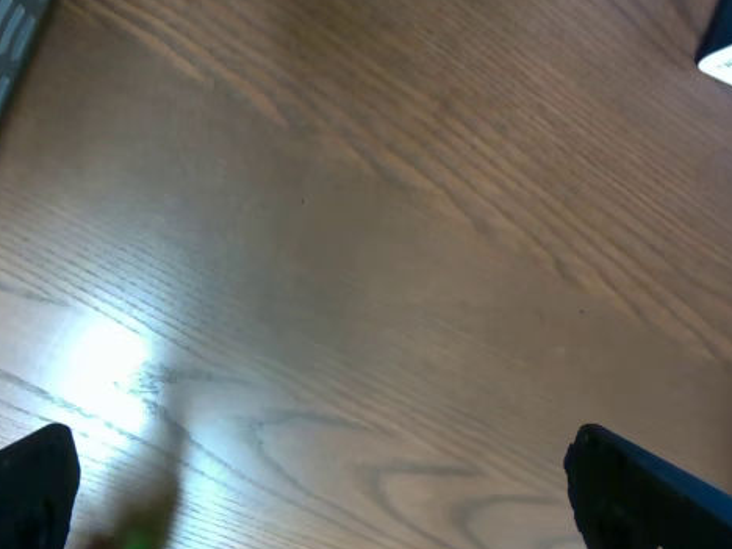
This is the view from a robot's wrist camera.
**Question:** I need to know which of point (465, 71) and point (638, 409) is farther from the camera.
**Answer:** point (638, 409)

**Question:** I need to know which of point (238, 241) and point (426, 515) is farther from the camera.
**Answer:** point (426, 515)

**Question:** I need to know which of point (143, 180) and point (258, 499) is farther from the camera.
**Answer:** point (258, 499)

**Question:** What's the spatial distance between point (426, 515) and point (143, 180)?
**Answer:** about 365 mm

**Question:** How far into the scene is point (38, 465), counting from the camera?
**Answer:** about 77 mm

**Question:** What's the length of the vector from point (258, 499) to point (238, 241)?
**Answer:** about 213 mm

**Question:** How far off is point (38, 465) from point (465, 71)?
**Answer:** about 379 mm

